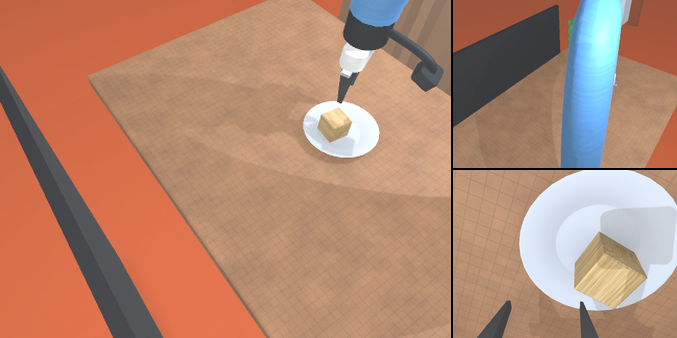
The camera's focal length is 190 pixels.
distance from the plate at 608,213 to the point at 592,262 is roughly 51 mm
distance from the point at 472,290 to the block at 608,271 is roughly 176 mm
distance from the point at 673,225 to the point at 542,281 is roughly 135 mm
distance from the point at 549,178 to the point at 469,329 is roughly 243 mm
